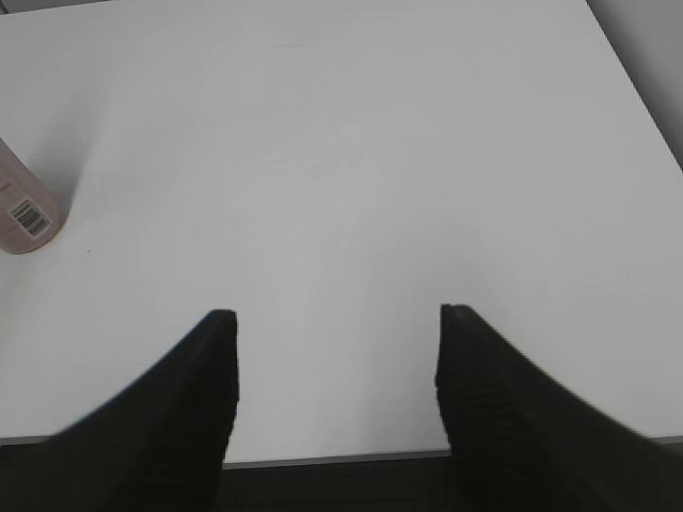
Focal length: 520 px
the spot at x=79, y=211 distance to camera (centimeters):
43.9
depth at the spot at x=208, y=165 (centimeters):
45.5
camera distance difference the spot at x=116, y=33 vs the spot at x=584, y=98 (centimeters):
11.6
